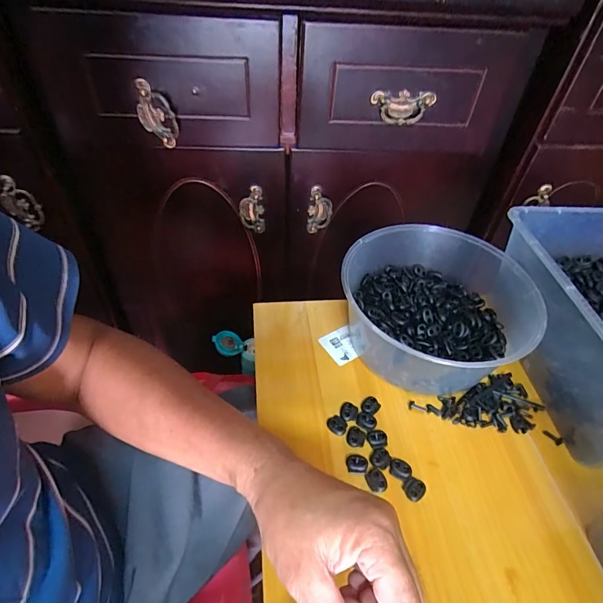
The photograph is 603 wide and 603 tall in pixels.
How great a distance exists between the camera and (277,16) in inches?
18.38

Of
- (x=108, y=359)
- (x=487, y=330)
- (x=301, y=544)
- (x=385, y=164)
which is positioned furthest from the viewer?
(x=385, y=164)

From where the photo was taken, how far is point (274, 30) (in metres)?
0.483

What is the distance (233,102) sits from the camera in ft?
1.730

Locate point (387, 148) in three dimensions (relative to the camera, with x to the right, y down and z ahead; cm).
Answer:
(13.1, -23.4, 59.8)

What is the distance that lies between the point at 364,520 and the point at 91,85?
1.892 ft

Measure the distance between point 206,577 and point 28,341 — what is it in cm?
32.9

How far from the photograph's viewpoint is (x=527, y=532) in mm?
376

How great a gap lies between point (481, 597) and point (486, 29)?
0.610m

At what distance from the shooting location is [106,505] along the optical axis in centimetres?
41.4

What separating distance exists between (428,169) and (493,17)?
0.212 metres

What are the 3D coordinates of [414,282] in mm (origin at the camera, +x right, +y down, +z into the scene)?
(159, -26, 548)

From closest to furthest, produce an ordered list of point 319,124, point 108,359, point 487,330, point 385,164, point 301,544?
point 301,544 < point 108,359 < point 487,330 < point 319,124 < point 385,164

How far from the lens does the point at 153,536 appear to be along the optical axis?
396 millimetres

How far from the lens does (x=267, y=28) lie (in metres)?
0.480

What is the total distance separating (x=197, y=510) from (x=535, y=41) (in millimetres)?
700

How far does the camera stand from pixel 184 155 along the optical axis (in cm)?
58.0

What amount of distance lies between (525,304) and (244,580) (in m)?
0.511

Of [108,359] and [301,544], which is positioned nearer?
[301,544]

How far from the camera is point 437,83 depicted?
52.6cm

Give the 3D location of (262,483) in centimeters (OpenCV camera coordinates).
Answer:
(-2.6, 12.1, 26.1)

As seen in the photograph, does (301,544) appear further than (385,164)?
No

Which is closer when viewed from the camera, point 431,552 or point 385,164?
point 431,552
